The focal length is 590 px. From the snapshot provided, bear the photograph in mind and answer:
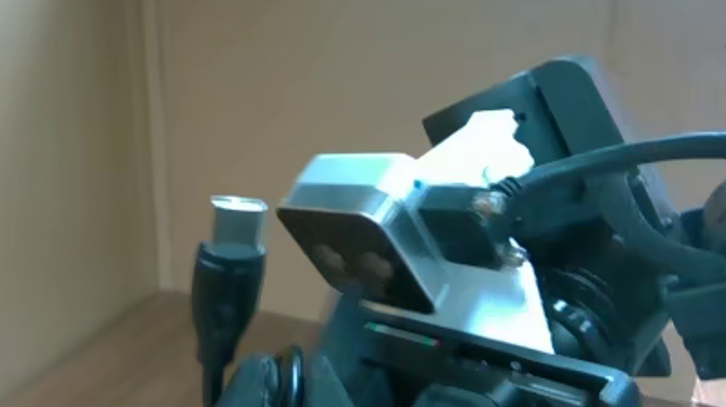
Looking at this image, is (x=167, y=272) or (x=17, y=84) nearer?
(x=17, y=84)

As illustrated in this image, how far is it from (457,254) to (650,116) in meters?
0.644

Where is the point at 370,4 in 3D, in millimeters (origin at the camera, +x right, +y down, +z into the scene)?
(8, -265, 774)

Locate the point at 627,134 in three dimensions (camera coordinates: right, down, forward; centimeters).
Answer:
(9.7, -2.6, 23.0)

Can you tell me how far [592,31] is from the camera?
0.712m

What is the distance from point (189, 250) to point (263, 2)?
0.434 meters

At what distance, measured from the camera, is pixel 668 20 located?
27.06 inches

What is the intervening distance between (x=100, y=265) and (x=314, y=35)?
47.3cm

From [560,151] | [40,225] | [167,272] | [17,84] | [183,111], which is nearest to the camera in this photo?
[560,151]

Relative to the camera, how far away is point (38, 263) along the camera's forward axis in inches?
29.37

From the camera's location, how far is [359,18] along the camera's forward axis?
2.575 feet

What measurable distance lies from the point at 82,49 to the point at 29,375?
45.4 cm

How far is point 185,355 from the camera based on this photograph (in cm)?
82.8

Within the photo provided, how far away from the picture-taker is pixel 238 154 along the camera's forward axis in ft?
2.948

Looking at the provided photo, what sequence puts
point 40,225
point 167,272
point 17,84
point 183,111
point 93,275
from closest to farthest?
point 17,84
point 40,225
point 93,275
point 183,111
point 167,272

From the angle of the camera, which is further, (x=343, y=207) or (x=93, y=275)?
(x=93, y=275)

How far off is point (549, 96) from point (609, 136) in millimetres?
25

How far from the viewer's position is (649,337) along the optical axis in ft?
0.773

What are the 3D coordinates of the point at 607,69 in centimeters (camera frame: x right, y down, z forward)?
(28.3, -15.8, 71.9)

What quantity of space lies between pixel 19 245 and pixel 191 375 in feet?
0.937

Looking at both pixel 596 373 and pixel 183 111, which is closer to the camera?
pixel 596 373

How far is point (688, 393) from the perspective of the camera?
0.803 meters

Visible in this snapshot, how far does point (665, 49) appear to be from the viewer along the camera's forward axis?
0.697 meters
